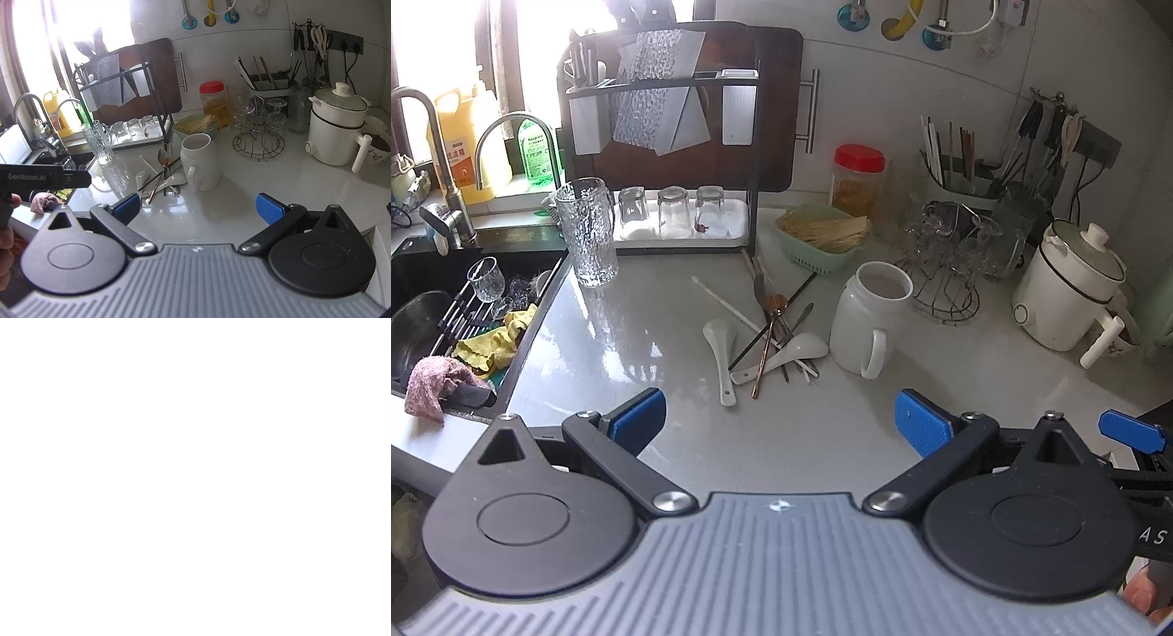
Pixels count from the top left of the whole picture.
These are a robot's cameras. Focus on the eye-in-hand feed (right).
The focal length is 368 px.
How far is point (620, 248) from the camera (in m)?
0.582
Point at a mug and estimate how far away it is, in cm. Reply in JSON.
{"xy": [868, 323], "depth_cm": 40.3}
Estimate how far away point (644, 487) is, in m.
0.062
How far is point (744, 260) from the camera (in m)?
0.596
